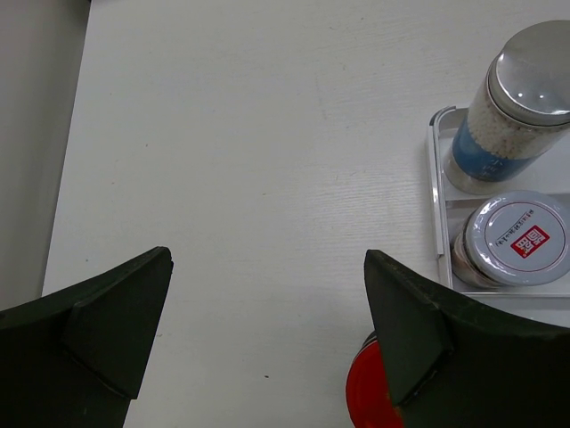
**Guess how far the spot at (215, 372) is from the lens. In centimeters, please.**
36.1cm

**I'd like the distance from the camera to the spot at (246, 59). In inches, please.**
17.4in

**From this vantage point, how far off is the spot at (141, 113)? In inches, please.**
18.6in

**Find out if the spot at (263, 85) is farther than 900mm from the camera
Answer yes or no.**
no

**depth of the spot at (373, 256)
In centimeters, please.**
13.6cm

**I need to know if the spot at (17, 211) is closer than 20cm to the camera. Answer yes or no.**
no

